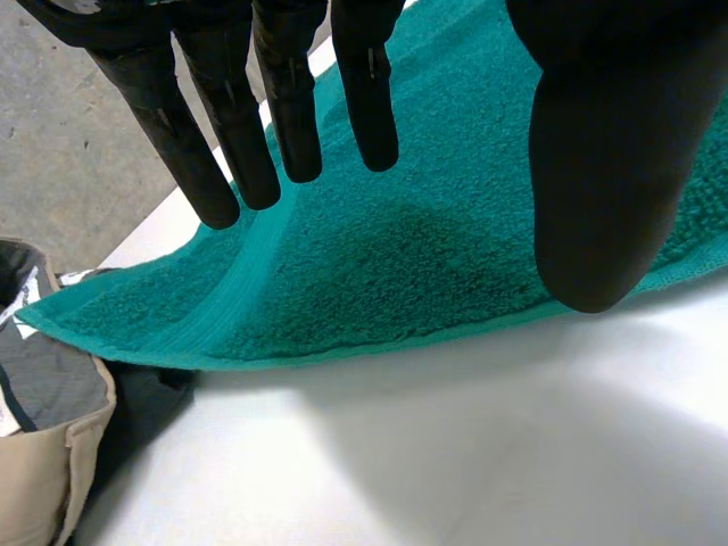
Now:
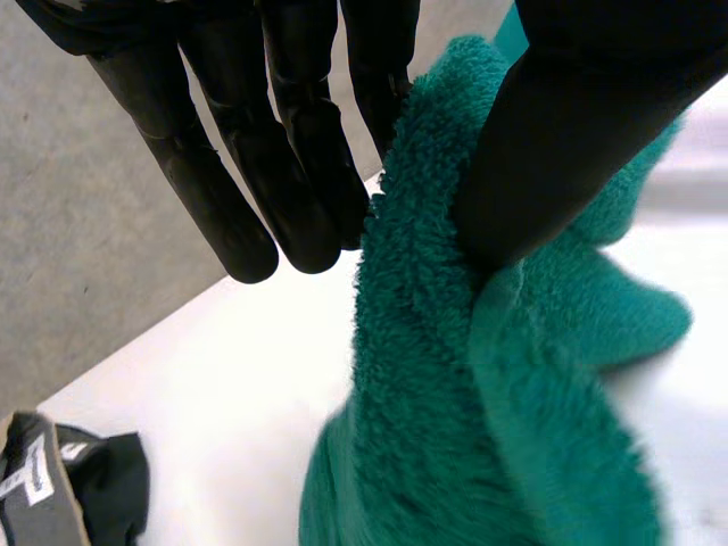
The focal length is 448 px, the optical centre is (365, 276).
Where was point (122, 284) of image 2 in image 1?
[128, 134]
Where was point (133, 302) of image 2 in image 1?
[148, 155]
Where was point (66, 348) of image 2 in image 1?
[85, 221]
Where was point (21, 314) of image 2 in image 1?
[17, 182]
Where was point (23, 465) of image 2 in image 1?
[14, 302]
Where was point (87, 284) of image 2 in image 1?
[84, 137]
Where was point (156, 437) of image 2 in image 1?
hidden
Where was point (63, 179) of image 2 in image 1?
out of view
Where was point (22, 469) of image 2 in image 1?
[12, 305]
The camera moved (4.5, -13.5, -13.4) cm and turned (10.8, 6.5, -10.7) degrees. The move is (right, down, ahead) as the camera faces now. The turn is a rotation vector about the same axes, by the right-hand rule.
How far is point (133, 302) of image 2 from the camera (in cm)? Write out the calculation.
Match in image 1: (148, 155)
Lens distortion: small
Corrected for the turn = (148, 155) rotated by (-10.8, -6.5, 10.7) degrees = (112, 194)
Disparity in y = 194 − 302 = -108 px
Pixels from centre = 194 − 276 = -82 px
Depth = (focal length × move down − pixels from centre × move ahead) / disparity = (448 × (-13.5) − (-82) × (-13.4)) / (-108) = (-6048 − 1098.8) / (-108) = -7146.8 / (-108) = 66.2 cm
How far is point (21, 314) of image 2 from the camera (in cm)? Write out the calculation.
Match in image 1: (17, 182)
Lens distortion: small
Corrected for the turn = (17, 182) rotated by (-10.8, -6.5, 10.7) degrees = (-39, 191)
Disparity in y = 191 − 314 = -123 px
Pixels from centre = 191 − 276 = -85 px
Depth = (focal length × move down − pixels from centre × move ahead) / disparity = (448 × (-13.5) − (-85) × (-13.4)) / (-123) = (-6048 − 1139) / (-123) = -7187 / (-123) = 58.4 cm
